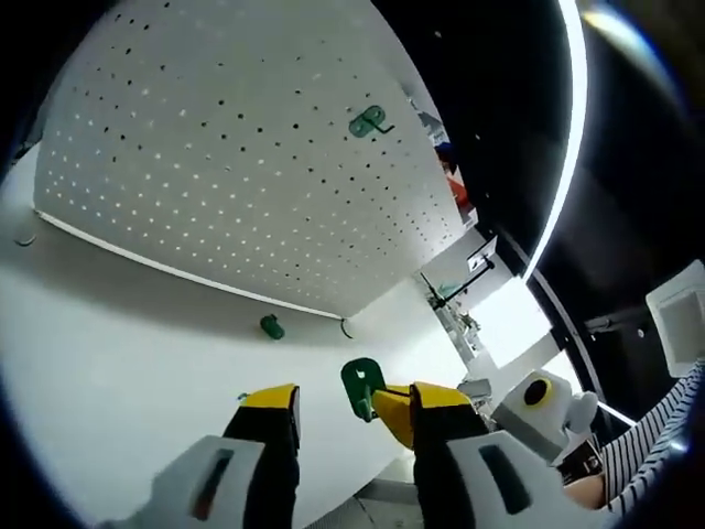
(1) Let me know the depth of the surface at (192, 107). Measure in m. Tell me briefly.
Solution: The distance from the camera to the surface at (192, 107) is 0.129 m.
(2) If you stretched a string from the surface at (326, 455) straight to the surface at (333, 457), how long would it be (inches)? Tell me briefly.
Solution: The surface at (326, 455) and the surface at (333, 457) are 0.6 in apart.
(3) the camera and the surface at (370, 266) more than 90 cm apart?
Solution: no
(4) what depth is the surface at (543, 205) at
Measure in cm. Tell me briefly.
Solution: The surface at (543, 205) has a depth from the camera of 250.7 cm.
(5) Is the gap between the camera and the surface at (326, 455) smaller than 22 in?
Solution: yes
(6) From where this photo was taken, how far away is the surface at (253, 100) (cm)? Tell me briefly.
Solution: The camera sees the surface at (253, 100) at a depth of 15.4 cm.
